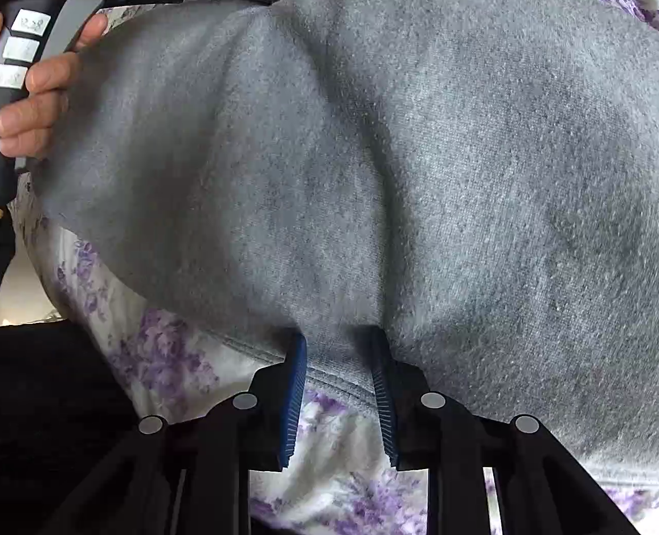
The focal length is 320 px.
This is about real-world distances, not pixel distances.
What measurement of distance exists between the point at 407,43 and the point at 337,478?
0.616 feet

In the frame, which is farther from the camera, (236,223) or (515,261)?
(236,223)

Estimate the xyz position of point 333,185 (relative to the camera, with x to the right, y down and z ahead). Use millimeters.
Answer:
(1, -33, 123)

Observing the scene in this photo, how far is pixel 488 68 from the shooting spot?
0.305ft

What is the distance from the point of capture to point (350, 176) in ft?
0.39

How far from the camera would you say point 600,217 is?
0.08 metres

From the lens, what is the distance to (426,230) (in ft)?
0.35

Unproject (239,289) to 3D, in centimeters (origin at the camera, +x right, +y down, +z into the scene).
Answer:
(-4.0, 1.0, 13.8)

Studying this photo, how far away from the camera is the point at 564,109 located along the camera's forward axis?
0.08 m

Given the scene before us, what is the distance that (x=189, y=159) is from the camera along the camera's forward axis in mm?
155

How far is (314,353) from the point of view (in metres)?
0.12

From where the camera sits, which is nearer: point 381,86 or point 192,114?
point 381,86

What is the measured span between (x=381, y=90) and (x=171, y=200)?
0.416 ft

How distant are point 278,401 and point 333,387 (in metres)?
0.04

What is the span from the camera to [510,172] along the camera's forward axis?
9.5cm

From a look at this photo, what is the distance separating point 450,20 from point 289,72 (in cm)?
8.0

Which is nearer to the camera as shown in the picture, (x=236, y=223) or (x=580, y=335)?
(x=580, y=335)

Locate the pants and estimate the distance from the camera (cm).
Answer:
[439,161], 10.3 cm
